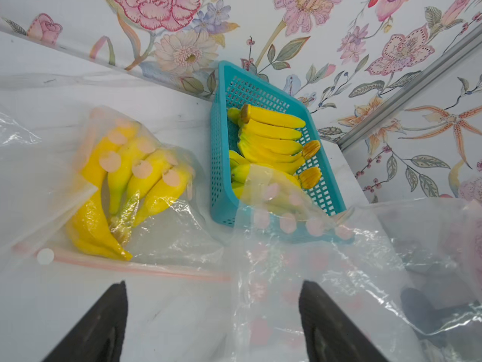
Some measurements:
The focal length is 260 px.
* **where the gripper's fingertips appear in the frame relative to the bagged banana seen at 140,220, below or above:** below
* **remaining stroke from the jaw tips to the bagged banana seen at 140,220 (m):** 0.179
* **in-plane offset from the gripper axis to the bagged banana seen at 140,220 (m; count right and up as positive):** (-0.089, -0.121)
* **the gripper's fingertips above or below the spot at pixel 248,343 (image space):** above
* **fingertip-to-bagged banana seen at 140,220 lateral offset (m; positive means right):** -0.089
